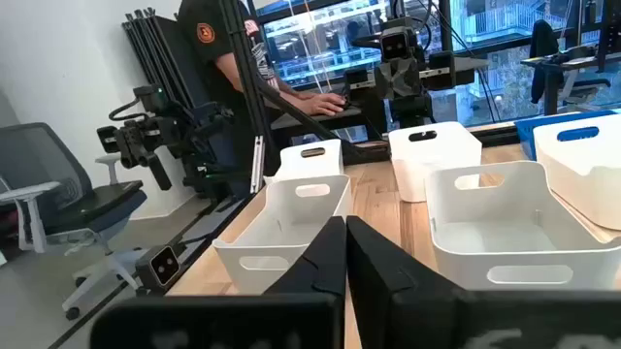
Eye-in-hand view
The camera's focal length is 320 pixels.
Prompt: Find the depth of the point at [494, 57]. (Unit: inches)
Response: In this image, the depth of the point at [494, 57] is roughly 122.9 in.

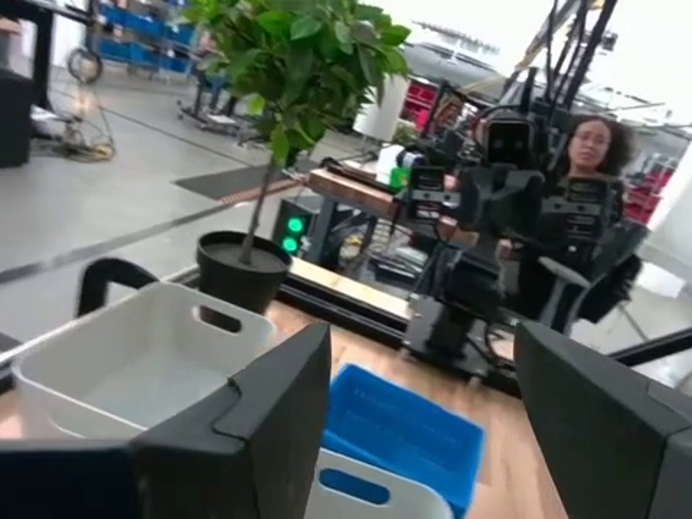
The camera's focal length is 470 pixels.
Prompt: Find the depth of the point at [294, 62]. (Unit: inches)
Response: In this image, the depth of the point at [294, 62] is roughly 18.5 in.

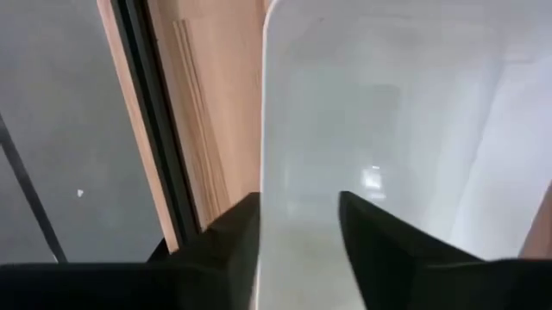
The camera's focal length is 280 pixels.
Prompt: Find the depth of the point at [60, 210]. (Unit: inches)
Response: In this image, the depth of the point at [60, 210] is roughly 56.4 in.

